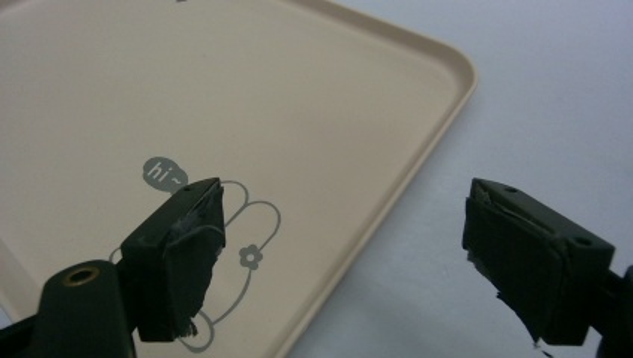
The tray at column 314, row 105 is at a depth of 20.9 cm.
Between the spot at column 275, row 35 and the spot at column 365, row 88, the one lying at greater depth is the spot at column 275, row 35.
Going straight from the spot at column 275, row 35 to the tray at column 314, row 105 covers 8.2 cm.
In the comparison between the spot at column 191, row 23 and the spot at column 565, row 188, the closer to the camera is the spot at column 565, row 188.
distance from the spot at column 272, row 187 to the spot at column 191, row 23 is roughly 17.6 cm
Along the camera's viewing axis, the spot at column 272, row 187 is 17.8 cm out.
